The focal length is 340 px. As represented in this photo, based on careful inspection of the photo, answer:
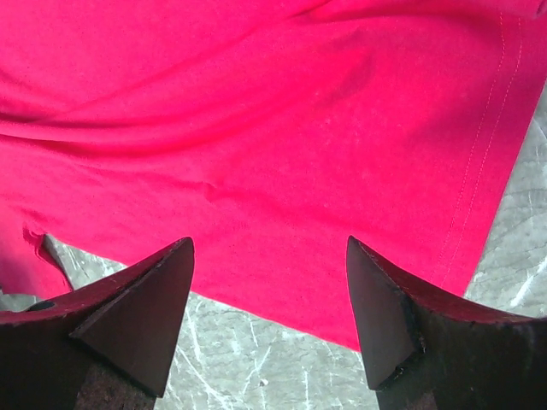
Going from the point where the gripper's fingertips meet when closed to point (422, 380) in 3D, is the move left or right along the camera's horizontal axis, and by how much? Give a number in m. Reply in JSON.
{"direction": "right", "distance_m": 0.035}

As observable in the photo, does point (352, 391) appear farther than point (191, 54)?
Yes

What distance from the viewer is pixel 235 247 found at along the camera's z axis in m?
0.281

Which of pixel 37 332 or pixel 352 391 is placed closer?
pixel 37 332

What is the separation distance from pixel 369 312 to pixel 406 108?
127 mm

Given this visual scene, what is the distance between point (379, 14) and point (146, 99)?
0.561 ft

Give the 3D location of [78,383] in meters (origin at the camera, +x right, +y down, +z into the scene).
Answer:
(-0.041, 0.036, 0.067)

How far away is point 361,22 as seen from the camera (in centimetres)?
17.9

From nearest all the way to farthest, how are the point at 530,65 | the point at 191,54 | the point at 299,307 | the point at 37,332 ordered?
the point at 37,332 < the point at 530,65 < the point at 191,54 < the point at 299,307

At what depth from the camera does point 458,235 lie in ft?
0.678

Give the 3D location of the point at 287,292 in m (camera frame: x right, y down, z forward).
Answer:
(0.006, 0.074, 0.279)

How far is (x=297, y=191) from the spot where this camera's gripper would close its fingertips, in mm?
94

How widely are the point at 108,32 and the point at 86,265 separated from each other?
26.0cm

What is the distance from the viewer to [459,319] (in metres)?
0.058

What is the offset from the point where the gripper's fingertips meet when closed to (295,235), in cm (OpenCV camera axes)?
(1.7, 0.6, 10.4)

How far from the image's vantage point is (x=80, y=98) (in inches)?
10.95

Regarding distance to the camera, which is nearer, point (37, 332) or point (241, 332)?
point (37, 332)

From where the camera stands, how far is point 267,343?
318mm

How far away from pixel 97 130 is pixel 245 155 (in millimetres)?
139

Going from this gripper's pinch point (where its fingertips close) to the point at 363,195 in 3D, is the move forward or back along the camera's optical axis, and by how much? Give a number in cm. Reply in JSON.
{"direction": "forward", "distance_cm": 7.0}

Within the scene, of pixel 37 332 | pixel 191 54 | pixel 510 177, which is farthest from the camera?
pixel 191 54

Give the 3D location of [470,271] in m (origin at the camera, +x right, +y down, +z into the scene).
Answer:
(0.121, 0.043, 0.213)

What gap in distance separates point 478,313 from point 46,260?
0.472 meters

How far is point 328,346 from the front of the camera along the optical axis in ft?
0.947

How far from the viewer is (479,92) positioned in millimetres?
172

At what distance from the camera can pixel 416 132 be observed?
19.2cm

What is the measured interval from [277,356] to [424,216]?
0.653 ft
